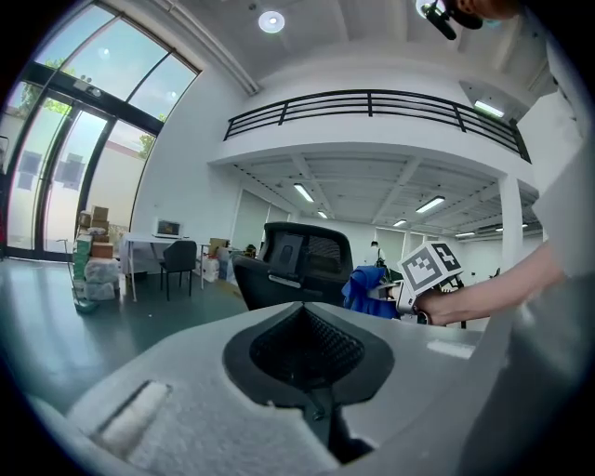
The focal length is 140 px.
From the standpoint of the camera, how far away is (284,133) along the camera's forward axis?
1.915 meters

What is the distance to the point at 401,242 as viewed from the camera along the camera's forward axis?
14.477 ft

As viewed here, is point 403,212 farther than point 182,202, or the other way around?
point 403,212

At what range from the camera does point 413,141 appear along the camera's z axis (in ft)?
3.952

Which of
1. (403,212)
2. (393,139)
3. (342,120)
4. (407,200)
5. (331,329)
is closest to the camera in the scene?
(331,329)

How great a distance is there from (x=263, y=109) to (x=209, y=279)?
3.665 meters

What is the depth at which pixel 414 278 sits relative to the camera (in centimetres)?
18.2

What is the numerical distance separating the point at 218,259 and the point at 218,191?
1.624 meters

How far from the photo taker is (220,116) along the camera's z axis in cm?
240.5

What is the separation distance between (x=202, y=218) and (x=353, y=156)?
324.7 cm

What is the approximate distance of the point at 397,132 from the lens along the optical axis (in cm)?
128.7

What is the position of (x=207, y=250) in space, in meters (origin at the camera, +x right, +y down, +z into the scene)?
(-2.131, 0.344, 2.939)

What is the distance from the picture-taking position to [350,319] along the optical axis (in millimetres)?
81

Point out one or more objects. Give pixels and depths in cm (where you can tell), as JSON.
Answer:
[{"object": "cloth", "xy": [363, 288], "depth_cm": 26.6}, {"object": "chair", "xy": [302, 264]}]

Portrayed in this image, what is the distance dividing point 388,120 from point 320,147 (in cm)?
100.4

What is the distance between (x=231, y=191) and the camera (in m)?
3.323

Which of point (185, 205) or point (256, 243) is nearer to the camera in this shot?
point (185, 205)

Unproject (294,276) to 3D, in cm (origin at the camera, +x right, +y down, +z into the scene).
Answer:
(-1.2, 9.8, 33.0)
